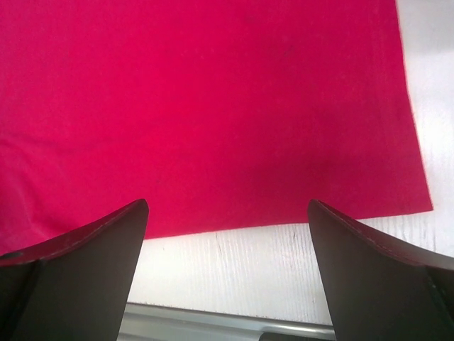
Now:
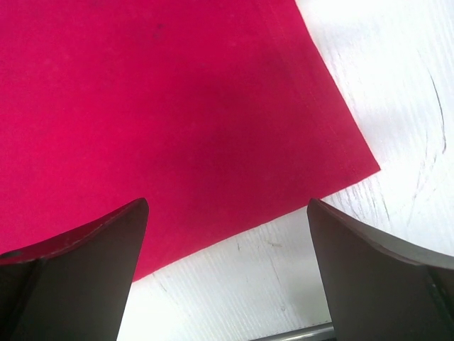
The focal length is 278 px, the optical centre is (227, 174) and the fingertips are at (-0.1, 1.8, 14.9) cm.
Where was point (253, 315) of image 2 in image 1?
[288, 298]
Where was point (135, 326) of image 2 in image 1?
[185, 273]
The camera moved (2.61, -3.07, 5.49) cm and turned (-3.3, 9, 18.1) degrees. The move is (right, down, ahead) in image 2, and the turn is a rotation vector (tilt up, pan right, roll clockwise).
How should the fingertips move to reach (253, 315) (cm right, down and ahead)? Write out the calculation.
In image 1: (288, 298)
Lens distortion: small
Without the rotation = (288, 298) rotated by (3.3, -9, -18.1) degrees = (274, 259)
Shift in y = 259 - 315 = -56 px
Pixels from centre = 259 - 174 = 85 px
Depth = (focal length * move down - pixels from centre * move ahead) / shift = (278 * (-3.07) - 85 * 5.49) / (-56) = (-853.46 - 466.65) / (-56) = -1320.11 / (-56) = 23.6 cm
Right of the camera = (x - centre x) * depth / focal length = (253 - 227) * 23.6 / 278 = 2.2 cm
Down from the camera = (y - centre y) * depth / focal length = (315 - 174) * 23.6 / 278 = 12.0 cm
Offset = (right, down, depth) - fingertips = (2.2, 12.0, 23.6) - (-0.1, 1.8, 14.9) = (2.3, 10.2, 8.7) cm
Is that point where the fingertips would close? no
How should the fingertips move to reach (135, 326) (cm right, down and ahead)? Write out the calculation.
In image 1: (185, 273)
Lens distortion: small
Without the rotation = (185, 273) rotated by (3.3, -9, -18.1) degrees = (172, 273)
Shift in y = 273 - 326 = -53 px
Pixels from centre = 273 - 174 = 99 px
Depth = (focal length * move down - pixels from centre * move ahead) / shift = (278 * (-3.07) - 99 * 5.49) / (-53) = (-853.46 - 543.51) / (-53) = -1396.97 / (-53) = 26.4 cm
Right of the camera: about -8.9 cm
Down from the camera: about 14.6 cm
Offset = (right, down, depth) - fingertips = (-8.9, 14.6, 26.4) - (-0.1, 1.8, 14.9) = (-8.8, 12.8, 11.5) cm
Is that point where the fingertips would close? no
